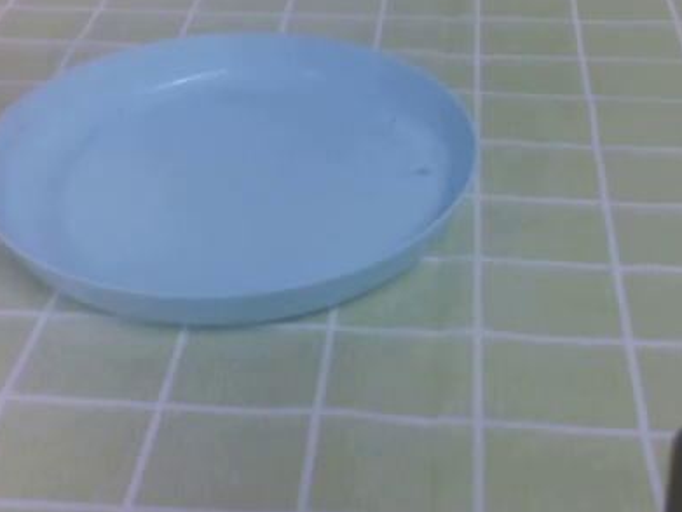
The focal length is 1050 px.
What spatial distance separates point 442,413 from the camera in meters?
0.326

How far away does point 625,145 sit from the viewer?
1.480 feet

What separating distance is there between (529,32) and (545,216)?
0.163 meters

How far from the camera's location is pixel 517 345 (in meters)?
0.350

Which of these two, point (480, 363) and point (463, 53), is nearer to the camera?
point (480, 363)

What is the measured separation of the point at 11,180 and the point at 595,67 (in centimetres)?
27.3

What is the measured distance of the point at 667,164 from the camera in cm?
43.9

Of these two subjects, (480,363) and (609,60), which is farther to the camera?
(609,60)

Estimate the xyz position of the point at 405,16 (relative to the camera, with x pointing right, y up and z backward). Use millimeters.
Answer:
(34, 124, -558)

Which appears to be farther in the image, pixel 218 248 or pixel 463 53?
pixel 463 53

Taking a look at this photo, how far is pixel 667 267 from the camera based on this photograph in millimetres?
383

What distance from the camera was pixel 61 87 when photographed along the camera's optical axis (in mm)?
460

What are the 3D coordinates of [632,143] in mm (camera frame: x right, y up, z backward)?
(124, 48, -452)

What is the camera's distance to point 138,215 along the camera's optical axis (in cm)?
41.1

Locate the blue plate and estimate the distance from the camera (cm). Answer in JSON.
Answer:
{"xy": [222, 176], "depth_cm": 43.2}

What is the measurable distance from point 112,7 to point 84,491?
1.109 feet

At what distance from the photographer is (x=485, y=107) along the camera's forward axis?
1.577ft

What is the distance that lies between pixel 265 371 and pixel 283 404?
0.017 meters
